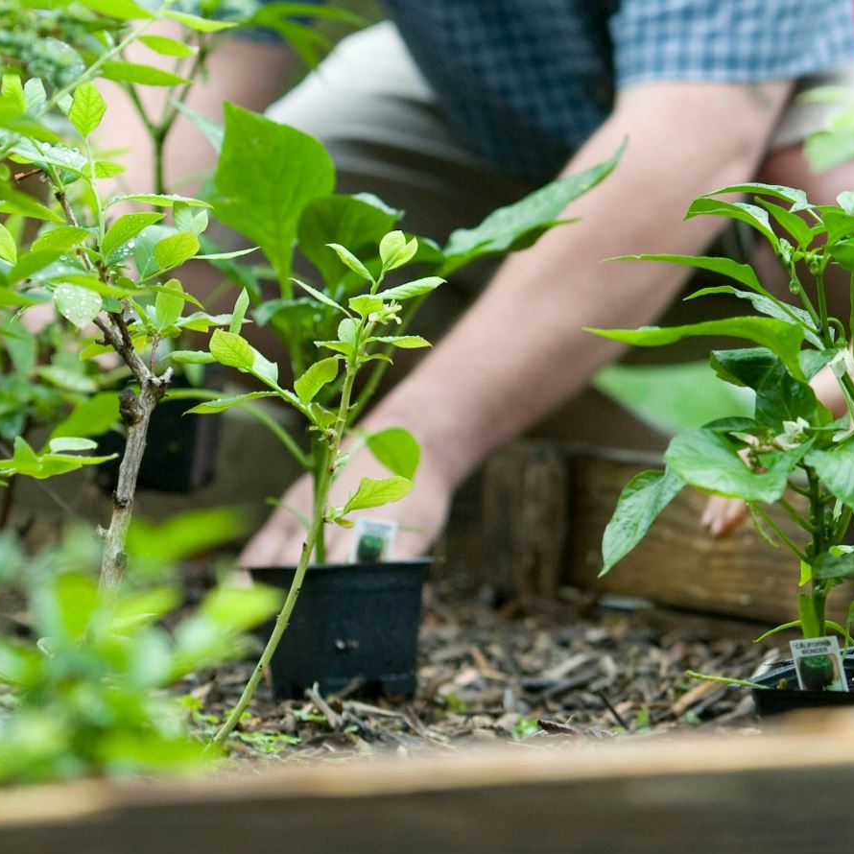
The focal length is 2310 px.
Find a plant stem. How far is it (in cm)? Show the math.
Pixel: (276, 628)
Endpoints: (225, 741), (327, 487)
Apparent size = √((327 - 225)² + (741 - 487)²) = 274 px
Actual size ≈ 14.0 cm
Distance = focal length · actual size / apparent size = 2310 · 14.0 / 274 = 118.0 cm
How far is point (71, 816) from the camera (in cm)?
89.5
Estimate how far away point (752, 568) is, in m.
1.719
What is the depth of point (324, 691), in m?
1.497
